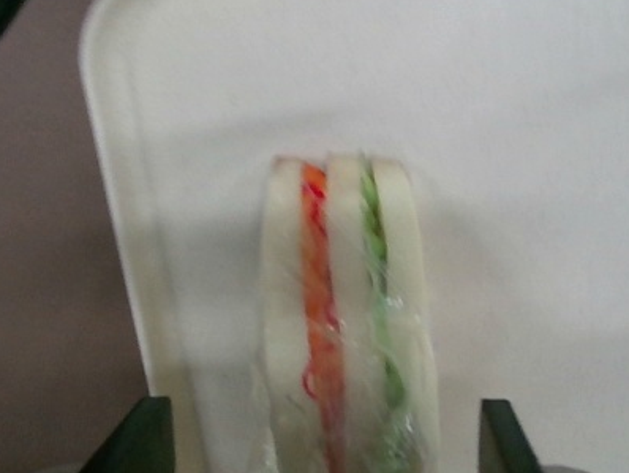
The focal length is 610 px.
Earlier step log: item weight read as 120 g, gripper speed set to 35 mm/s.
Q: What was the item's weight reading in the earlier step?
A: 120 g
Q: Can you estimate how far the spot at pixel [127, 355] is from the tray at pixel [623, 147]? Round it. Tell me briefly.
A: 20 centimetres or so.
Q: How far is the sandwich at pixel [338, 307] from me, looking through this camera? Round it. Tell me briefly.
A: Around 17 centimetres.
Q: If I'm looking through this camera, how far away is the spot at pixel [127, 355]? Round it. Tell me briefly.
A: Around 25 centimetres.
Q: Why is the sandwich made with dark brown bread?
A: It isn't; the bread is white.
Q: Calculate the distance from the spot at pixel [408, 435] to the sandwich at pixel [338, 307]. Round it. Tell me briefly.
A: Around 4 centimetres, point to point.
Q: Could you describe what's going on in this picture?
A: A sandwich in clear plastic wrap rests on a large white tray, with layers of red-orange and green filling between white bread. The tray sits on a brownish surface, and two dark gripper fingertips show at the bottom of the view. The picture is a little blurry.
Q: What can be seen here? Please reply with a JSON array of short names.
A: ["wrapped sandwich", "white tray", "brownish surface", "dark gripper fingertips"]
